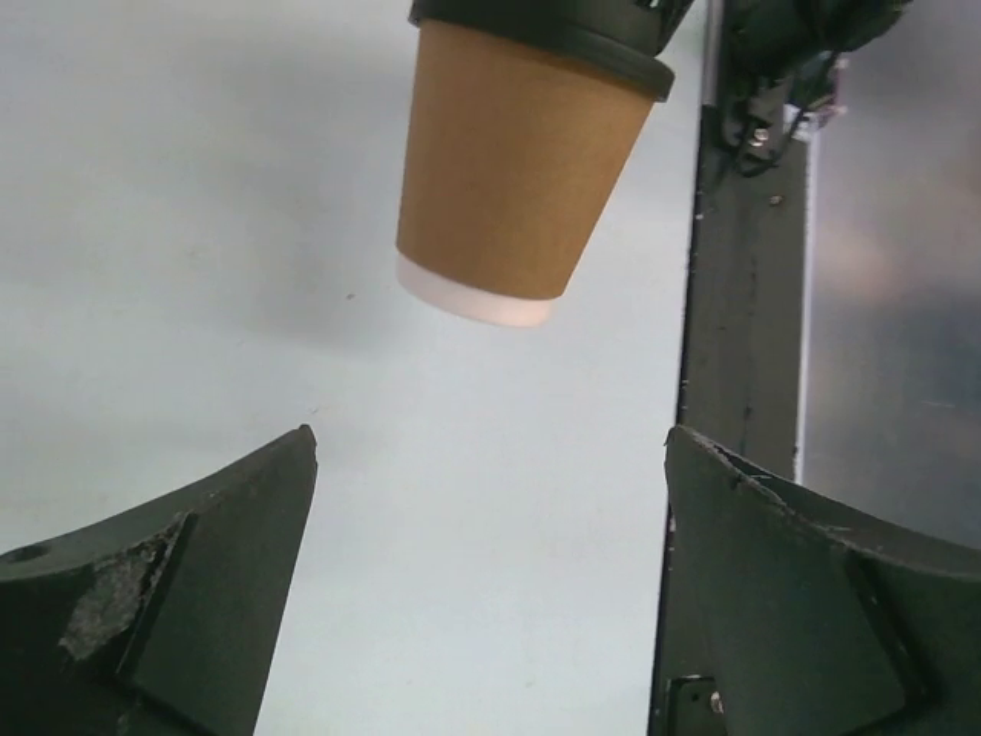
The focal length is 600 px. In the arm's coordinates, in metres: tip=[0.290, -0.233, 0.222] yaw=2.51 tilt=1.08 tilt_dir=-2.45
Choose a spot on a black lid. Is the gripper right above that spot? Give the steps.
Black lid: pixel (618, 37)
Spot straight below the gripper: (343, 453)
Error right in the image ≈ 0.039 m
Error up in the image ≈ 0.118 m
Image right, in the arm's axes = (cos(yaw), sin(yaw)) = (cos(2.51), sin(2.51)) = (-0.807, 0.590)
Image up, in the arm's axes = (-sin(yaw), cos(yaw)) = (-0.590, -0.807)
Move = error right * image right + error up * image up = 0.039 * (-0.807, 0.590) + 0.118 * (-0.590, -0.807) = (-0.101, -0.072) m
Goal = tip + move = (0.290, -0.233) + (-0.101, -0.072) = (0.189, -0.305) m
Distance to move = sqrt((-0.101)^2 + (-0.072)^2) = 0.124 m
Lined up (within 0.02 m)? 0.124 >= 0.02, so no
